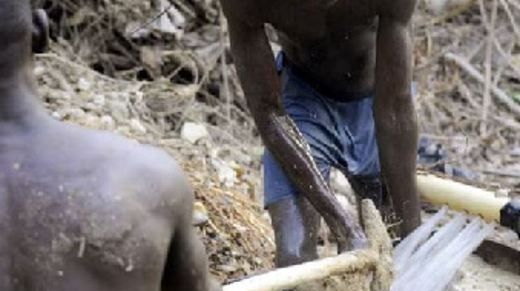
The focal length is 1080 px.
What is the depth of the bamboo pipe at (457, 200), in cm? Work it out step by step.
Endpoints: (416, 182), (503, 208)
Physical size ≈ 32.0 cm
Size in the image = √((503 - 416)² + (208 - 182)²) = 91 px
Depth = focal length × physical size / size in the image = 1080 × 32.0 / 91 = 379.8 cm
